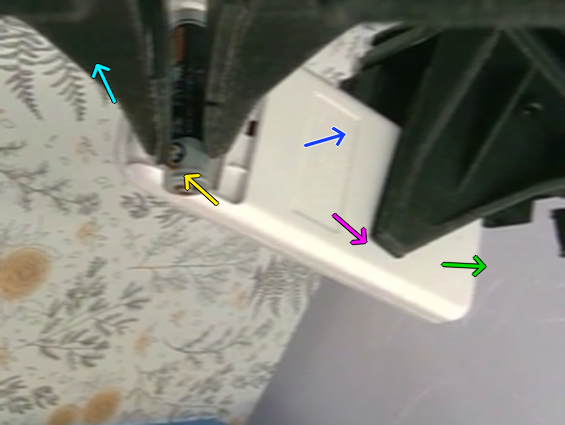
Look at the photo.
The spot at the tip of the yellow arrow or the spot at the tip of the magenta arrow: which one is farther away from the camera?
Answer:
spot at the tip of the magenta arrow
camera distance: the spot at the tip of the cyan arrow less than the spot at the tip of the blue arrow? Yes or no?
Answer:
Yes
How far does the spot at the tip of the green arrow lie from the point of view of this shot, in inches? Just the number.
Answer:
27.5
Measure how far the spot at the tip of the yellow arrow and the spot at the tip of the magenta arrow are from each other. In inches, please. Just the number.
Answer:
3.3
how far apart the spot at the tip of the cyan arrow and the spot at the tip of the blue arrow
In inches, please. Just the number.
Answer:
5.0
